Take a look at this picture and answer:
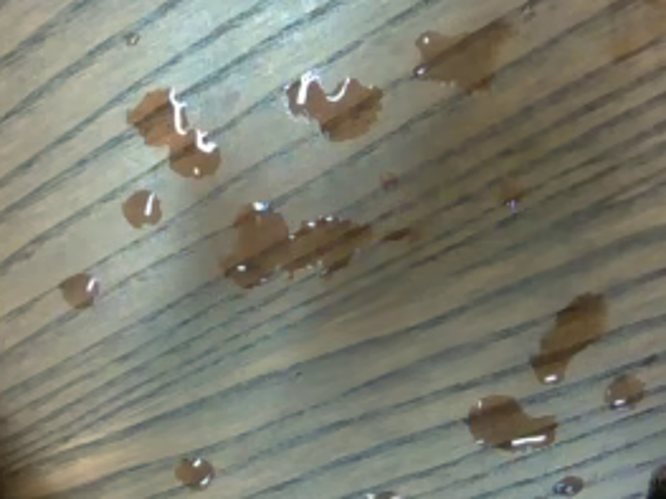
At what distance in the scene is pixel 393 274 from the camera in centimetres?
19.3

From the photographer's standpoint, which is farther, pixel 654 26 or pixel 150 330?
pixel 150 330

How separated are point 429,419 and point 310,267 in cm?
4.6

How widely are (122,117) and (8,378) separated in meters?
0.075

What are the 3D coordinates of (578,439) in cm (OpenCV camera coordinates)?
(5.6, 4.4, 20.0)

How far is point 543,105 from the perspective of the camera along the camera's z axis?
0.599 ft

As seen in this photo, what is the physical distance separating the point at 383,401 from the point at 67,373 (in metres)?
0.079

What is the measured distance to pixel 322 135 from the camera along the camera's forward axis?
18.6 centimetres

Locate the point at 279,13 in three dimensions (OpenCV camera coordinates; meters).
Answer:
(-0.012, -0.052, 0.180)

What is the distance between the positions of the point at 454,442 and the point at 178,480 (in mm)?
69

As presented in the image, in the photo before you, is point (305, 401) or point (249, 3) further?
point (305, 401)

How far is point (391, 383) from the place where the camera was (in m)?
0.200

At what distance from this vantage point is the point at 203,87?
0.606ft

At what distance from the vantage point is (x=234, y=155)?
18.8 cm

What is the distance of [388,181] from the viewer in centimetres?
18.8

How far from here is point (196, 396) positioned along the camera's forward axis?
203 mm

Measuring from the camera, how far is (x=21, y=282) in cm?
19.8

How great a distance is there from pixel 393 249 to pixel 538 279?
0.108 ft

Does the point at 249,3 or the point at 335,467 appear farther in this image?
the point at 335,467

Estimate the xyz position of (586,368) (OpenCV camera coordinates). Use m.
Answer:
(0.057, 0.027, 0.196)

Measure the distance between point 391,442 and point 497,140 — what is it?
7.6 cm
